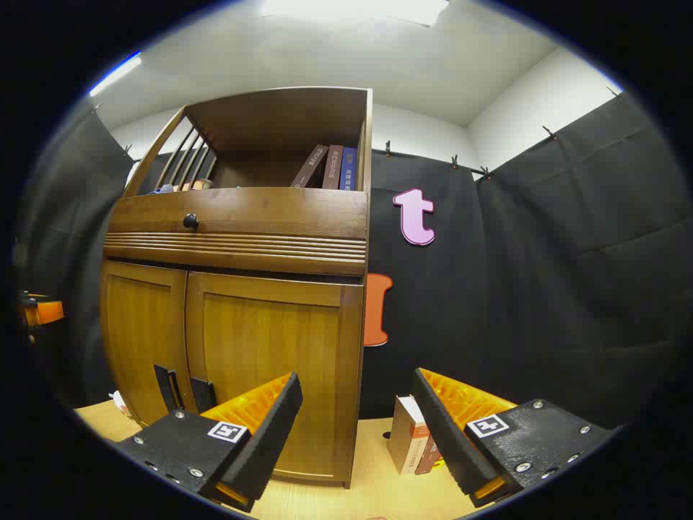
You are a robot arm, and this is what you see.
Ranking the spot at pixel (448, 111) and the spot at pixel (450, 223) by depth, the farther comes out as the spot at pixel (448, 111).
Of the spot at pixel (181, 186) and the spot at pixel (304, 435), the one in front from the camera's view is the spot at pixel (304, 435).
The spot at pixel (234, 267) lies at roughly 32.2 centimetres from the camera.
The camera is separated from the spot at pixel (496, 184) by 102.3 centimetres.
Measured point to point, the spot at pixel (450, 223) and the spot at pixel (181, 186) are 113.7 centimetres apart.
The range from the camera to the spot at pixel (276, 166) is 83.9 centimetres.
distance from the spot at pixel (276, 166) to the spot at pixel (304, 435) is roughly 97.6 centimetres
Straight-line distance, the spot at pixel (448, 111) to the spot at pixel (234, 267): 284.7 centimetres.
